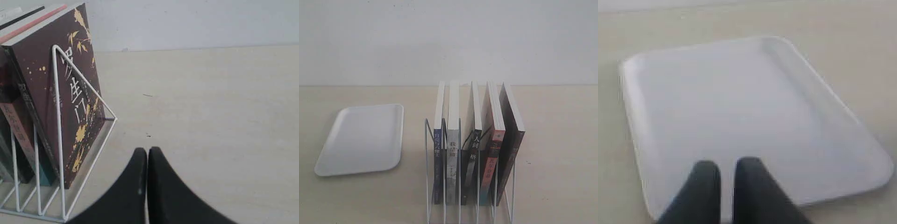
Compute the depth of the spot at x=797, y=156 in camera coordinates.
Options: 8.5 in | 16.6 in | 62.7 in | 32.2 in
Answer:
16.6 in
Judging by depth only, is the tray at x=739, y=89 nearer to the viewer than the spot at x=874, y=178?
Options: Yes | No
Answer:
No
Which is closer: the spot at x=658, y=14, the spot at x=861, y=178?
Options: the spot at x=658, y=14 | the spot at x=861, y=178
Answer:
the spot at x=861, y=178
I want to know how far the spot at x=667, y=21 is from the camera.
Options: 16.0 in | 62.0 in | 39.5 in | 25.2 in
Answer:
25.2 in
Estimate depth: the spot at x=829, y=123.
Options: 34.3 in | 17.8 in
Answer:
17.8 in
